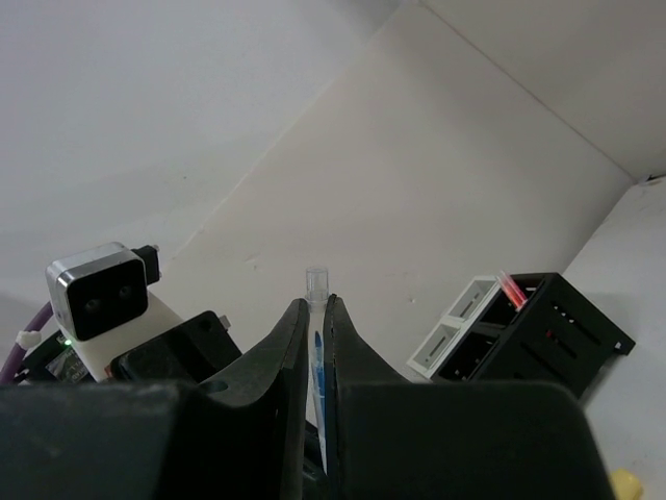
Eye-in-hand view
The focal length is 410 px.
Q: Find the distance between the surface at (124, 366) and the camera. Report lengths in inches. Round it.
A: 8
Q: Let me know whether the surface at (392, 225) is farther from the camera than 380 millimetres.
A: Yes.
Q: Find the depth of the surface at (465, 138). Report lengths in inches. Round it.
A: 31
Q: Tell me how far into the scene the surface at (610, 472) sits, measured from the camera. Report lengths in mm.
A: 391
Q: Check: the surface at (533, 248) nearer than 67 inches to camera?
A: Yes.
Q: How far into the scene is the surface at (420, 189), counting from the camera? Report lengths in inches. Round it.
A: 30
